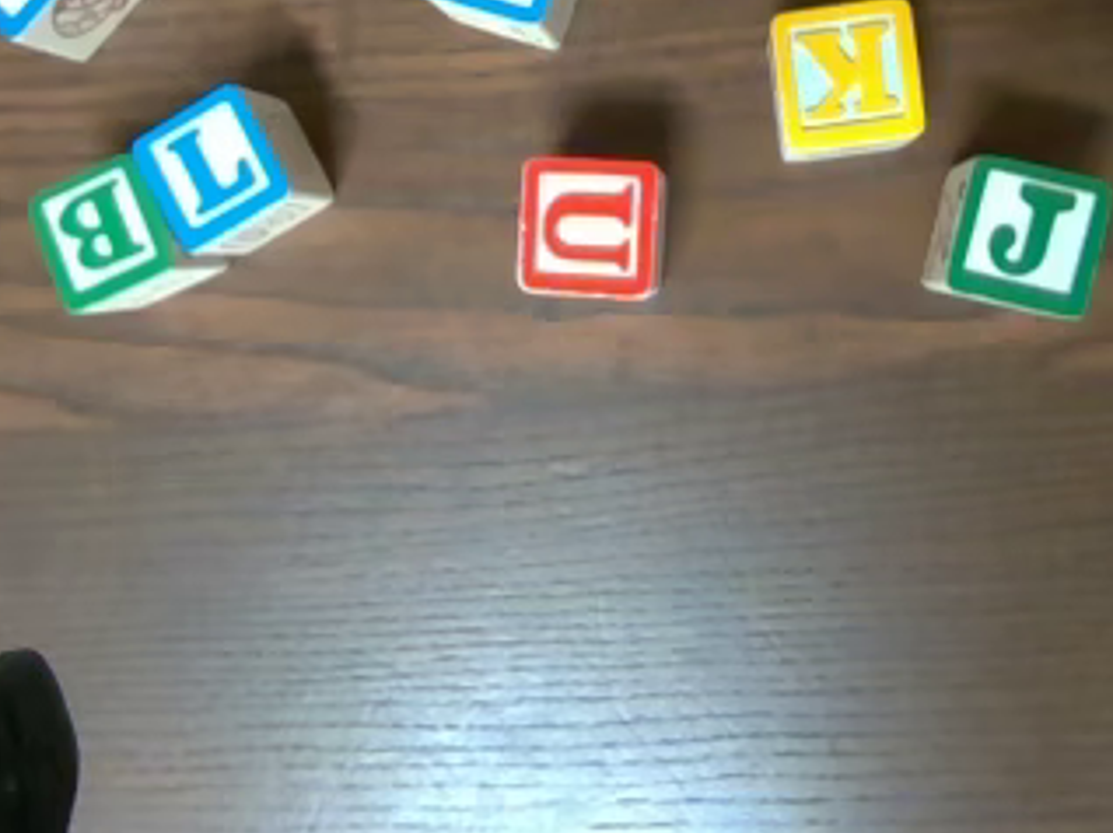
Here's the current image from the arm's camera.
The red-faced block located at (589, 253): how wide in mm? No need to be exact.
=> 31 mm
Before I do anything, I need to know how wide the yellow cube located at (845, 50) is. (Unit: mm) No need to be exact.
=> 31 mm
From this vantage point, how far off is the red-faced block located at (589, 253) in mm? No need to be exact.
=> 252 mm
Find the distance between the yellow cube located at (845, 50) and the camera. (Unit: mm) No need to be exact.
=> 244 mm
